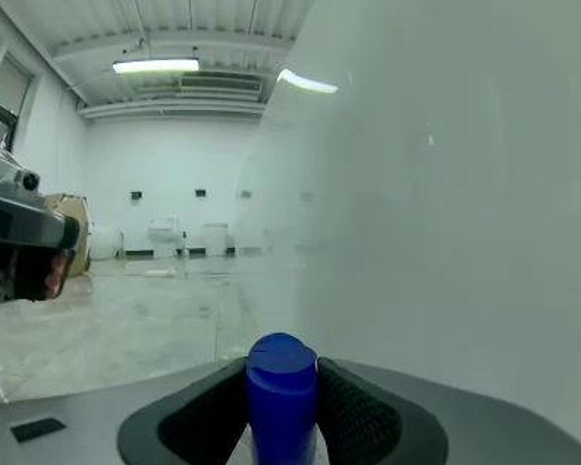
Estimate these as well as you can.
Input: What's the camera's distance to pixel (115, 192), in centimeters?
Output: 328.6 cm
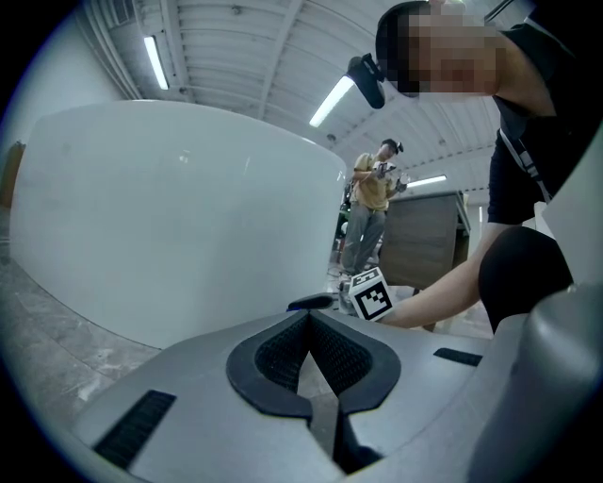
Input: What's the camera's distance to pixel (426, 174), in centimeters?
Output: 295.3 cm
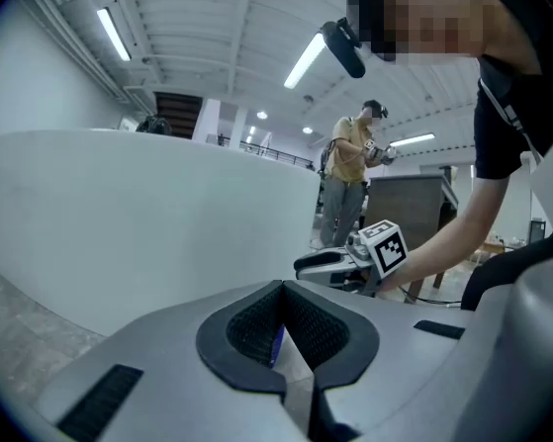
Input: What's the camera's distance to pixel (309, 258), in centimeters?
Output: 28.0 cm
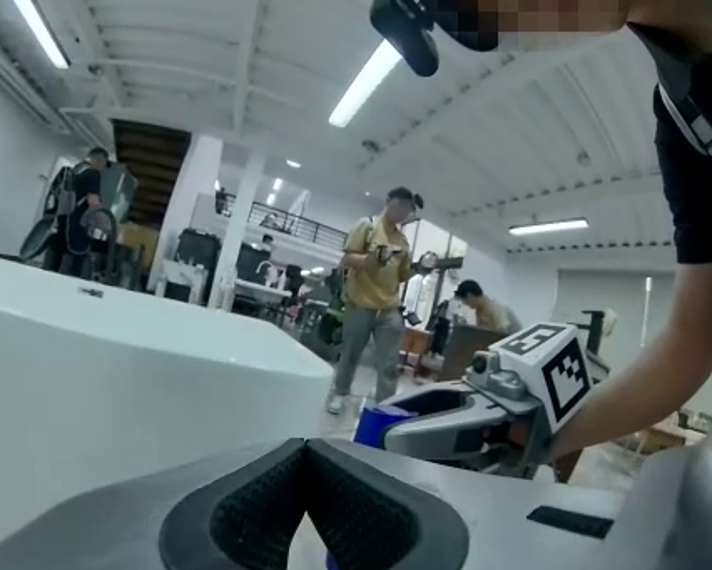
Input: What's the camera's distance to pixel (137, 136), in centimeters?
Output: 275.9 cm
